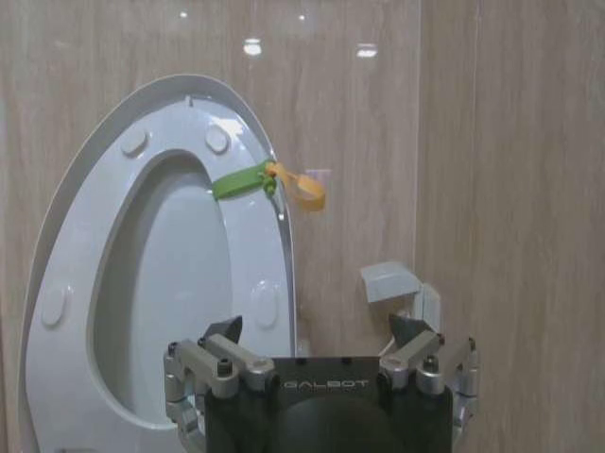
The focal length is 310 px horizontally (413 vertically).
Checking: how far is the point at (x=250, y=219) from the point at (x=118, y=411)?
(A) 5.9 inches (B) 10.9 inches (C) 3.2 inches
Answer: B
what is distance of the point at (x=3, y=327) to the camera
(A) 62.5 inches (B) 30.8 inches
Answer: B
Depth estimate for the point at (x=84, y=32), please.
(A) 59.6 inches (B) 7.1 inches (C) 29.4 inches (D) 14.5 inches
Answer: C
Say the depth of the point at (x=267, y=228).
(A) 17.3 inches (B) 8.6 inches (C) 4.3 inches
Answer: A
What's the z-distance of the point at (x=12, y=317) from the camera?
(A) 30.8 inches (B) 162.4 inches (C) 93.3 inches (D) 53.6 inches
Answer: A
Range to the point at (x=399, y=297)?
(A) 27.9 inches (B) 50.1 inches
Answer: A
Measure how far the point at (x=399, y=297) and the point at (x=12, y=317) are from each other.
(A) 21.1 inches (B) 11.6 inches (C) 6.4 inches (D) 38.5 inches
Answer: D
